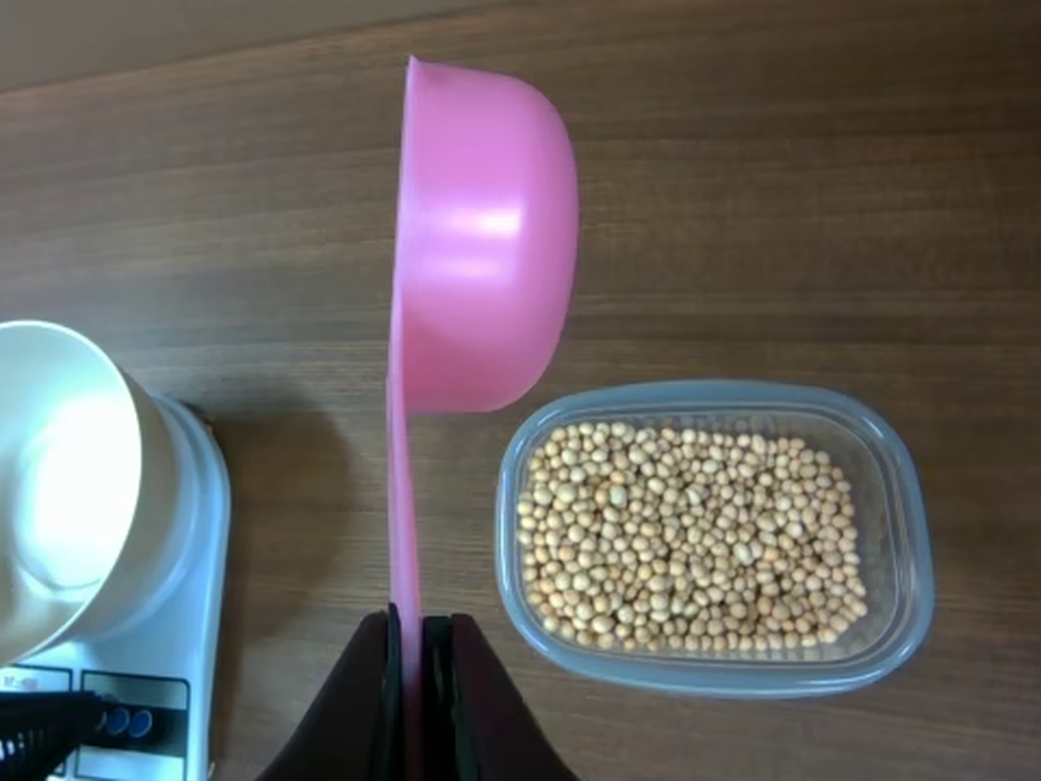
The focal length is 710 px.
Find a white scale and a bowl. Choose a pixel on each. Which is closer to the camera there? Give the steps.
White scale: at (148, 664), depth ≈ 37.0 cm
Bowl: at (716, 404), depth ≈ 29.0 cm
Comparison: 29.0 < 37.0
Closer: bowl
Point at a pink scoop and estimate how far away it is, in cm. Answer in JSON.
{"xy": [489, 185], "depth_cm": 11.3}
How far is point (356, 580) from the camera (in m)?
0.378
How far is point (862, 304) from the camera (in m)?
0.353
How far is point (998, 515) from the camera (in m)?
0.313
